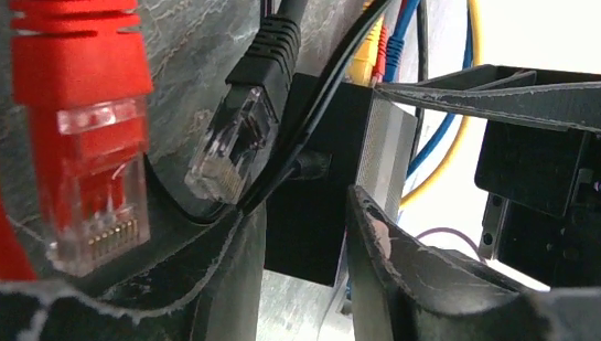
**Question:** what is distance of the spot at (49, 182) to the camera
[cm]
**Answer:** Roughly 6.2 cm.

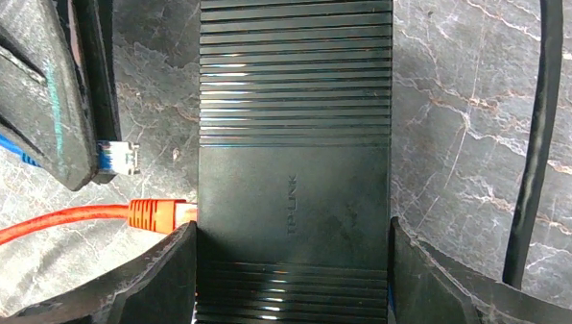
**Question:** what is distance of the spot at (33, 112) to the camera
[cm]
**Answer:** Roughly 14.1 cm.

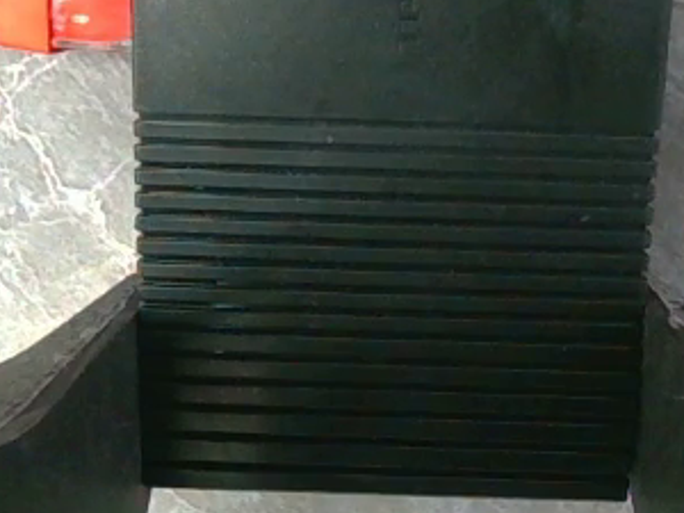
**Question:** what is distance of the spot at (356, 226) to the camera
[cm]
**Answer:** Roughly 12.3 cm.

